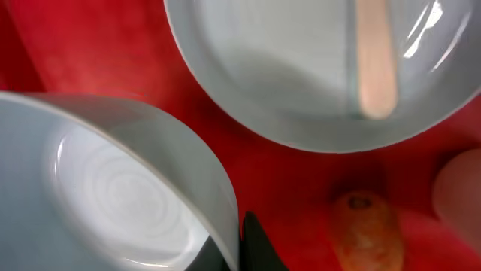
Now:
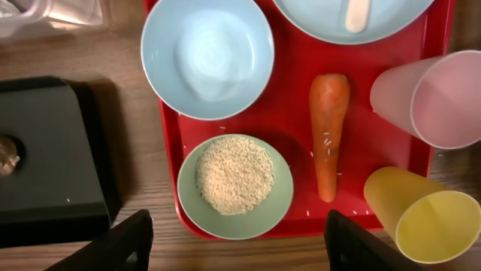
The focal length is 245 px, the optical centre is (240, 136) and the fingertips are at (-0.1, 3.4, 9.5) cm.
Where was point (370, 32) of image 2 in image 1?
[410, 111]
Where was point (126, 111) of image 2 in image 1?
out of view
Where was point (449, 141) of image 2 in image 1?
out of view
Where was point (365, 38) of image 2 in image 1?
[403, 123]
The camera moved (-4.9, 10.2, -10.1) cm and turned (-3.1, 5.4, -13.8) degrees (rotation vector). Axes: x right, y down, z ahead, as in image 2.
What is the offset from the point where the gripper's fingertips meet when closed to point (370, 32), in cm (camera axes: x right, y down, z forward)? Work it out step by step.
Same point in image 1: (410, 111)
Lens distortion: small
Without the rotation = (410, 111) rotated by (3.1, -5.4, 13.8) degrees = (381, 136)
Disparity in y = 136 - 32 = 104 px
Pixels from centre = 136 - 136 = 0 px
Depth = (focal length · move down - pixels from centre · move ahead) / disparity = (245 · 10.2 - 0 · (-10.1)) / 104 = (2499 - 0) / 104 = 2499 / 104 = 24.0 cm
Right of the camera ≈ 12.9 cm
Down from the camera ≈ -10.3 cm
Offset = (right, down, depth) - fingertips = (12.9, -10.3, 24.0) - (-0.1, 3.4, 9.5) = (13.0, -13.7, 14.5) cm
Between the fingers? no
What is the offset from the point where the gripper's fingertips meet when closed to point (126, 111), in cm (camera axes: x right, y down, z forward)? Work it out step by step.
Same point in image 1: out of view, so can't triangulate
Depth ≈ 28.1 cm
Right of the camera = (x - centre x) · depth / focal length = (126 - 240) · 28.1 / 245 = -13.1 cm
Down from the camera = (y - centre y) · depth / focal length = (111 - 136) · 28.1 / 245 = -2.9 cm
Offset = (right, down, depth) - fingertips = (-13.1, -2.9, 28.1) - (-0.1, 3.4, 9.5) = (-13.0, -6.3, 18.6) cm
Between the fingers? no
